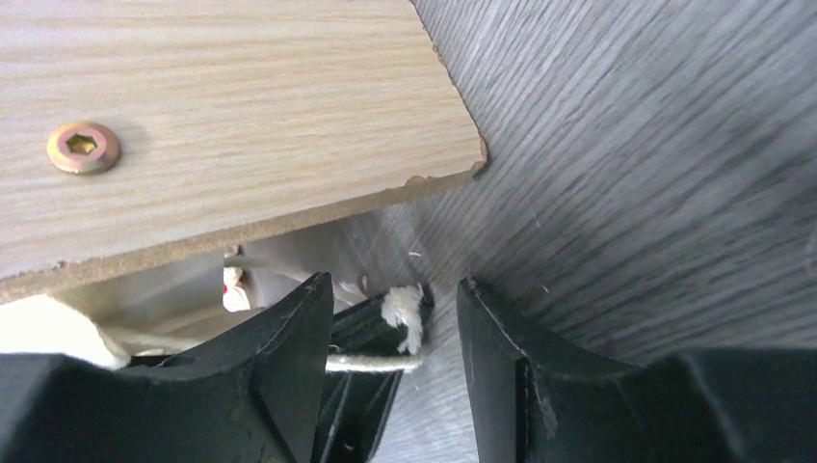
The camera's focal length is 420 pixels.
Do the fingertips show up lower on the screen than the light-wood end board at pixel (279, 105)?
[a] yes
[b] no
a
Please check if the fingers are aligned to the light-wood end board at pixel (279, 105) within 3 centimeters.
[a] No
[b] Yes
a
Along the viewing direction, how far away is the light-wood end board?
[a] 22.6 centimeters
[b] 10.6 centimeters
b
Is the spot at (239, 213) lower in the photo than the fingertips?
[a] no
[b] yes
a
